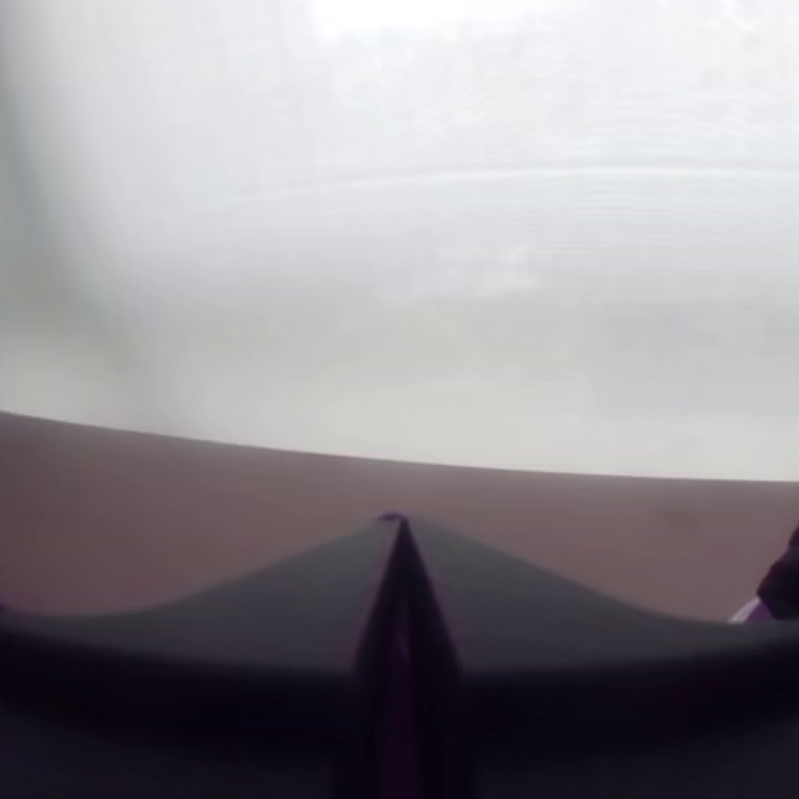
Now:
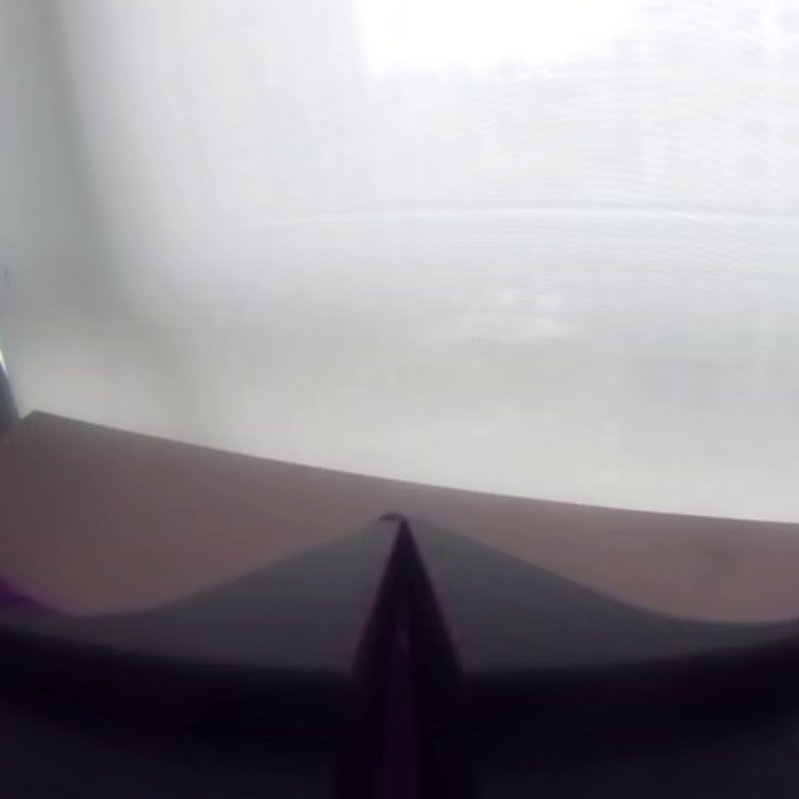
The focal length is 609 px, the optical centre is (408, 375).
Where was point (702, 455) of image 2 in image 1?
[670, 414]
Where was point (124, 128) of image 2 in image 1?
[65, 118]
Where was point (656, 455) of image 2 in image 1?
[623, 416]
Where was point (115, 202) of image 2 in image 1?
[61, 194]
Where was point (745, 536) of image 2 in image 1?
[717, 498]
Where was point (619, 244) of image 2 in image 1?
[574, 205]
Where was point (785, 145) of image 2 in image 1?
[743, 98]
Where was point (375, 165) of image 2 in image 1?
[319, 138]
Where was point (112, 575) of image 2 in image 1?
[83, 576]
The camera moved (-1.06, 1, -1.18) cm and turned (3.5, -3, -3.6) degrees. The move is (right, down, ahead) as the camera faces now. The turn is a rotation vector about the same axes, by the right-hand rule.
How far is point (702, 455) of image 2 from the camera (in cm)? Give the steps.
Match in image 1: (670, 414)
Lens distortion: too large to triangulate
Depth ≈ 55.5 cm
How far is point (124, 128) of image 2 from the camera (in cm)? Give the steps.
Match in image 1: (65, 118)
Lens distortion: too large to triangulate
Depth ≈ 64.9 cm
